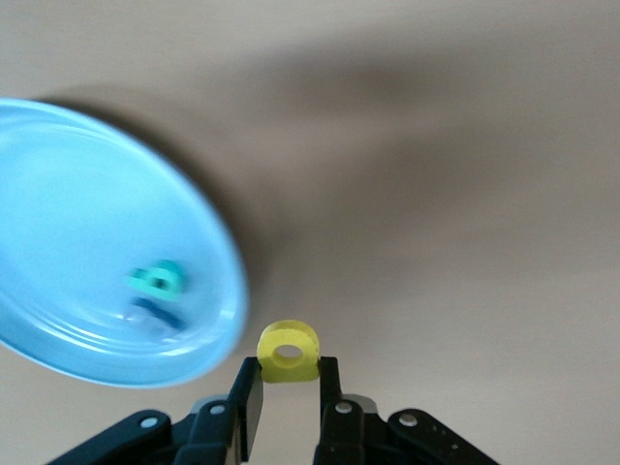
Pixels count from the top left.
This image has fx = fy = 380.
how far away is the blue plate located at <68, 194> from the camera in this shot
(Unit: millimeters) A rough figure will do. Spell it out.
Two hundred thirteen millimetres
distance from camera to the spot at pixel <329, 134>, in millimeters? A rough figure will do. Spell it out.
One hundred eighty-six millimetres
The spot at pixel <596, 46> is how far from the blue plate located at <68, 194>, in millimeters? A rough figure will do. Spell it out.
Two hundred seventy millimetres
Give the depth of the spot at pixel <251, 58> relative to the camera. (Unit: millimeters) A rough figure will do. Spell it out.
One hundred seventy-one millimetres
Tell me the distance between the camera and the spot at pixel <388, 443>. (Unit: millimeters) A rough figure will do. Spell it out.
One hundred eight millimetres
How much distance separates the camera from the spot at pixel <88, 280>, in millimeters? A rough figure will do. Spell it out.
Two hundred forty-five millimetres
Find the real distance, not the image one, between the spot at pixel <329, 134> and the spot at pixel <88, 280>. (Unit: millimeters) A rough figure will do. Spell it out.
One hundred eighty-five millimetres
